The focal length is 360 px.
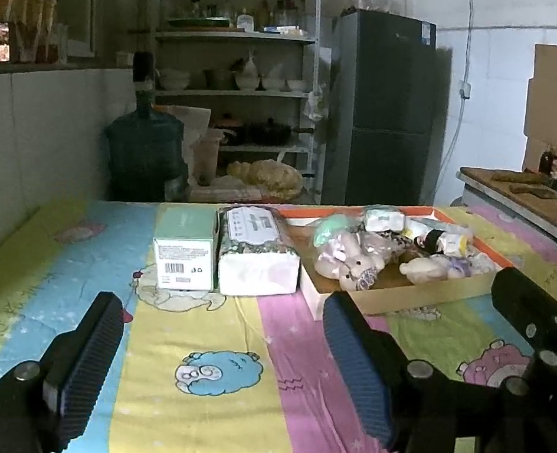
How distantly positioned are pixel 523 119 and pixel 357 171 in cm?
106.7

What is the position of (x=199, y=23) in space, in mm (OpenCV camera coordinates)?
(-434, -1181, 1842)

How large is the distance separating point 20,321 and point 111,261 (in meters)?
0.154

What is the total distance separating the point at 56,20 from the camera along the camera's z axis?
1.886ft

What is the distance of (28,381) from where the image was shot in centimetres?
6.5

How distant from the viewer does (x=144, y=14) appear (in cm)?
186.3

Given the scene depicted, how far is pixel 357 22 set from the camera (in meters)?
1.804

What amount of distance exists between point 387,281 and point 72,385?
41.1cm

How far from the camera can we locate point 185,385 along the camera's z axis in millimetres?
269

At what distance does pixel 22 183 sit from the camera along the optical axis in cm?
52.0

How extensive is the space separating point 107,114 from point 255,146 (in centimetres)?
117.1

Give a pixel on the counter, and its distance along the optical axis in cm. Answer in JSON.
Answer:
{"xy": [194, 439], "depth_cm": 22.3}

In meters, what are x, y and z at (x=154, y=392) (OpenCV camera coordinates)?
(-0.094, 0.135, 0.256)

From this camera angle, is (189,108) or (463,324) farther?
(189,108)

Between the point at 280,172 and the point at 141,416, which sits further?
the point at 280,172

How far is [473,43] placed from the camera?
70.38 inches

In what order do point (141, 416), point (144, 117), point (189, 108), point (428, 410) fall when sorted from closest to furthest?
point (428, 410) → point (141, 416) → point (144, 117) → point (189, 108)

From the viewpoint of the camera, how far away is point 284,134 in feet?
7.383
